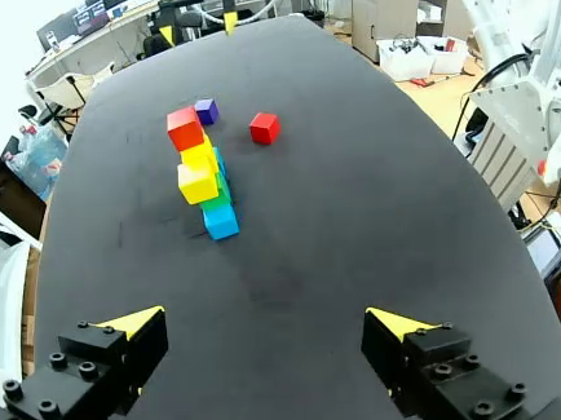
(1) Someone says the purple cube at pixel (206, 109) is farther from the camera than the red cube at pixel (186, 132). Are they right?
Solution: Yes
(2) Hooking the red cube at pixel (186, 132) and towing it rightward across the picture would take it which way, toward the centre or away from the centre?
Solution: Toward the centre
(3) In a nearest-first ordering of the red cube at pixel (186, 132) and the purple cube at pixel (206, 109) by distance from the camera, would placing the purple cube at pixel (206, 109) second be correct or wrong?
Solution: Correct
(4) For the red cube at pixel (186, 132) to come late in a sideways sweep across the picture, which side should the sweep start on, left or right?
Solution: Right
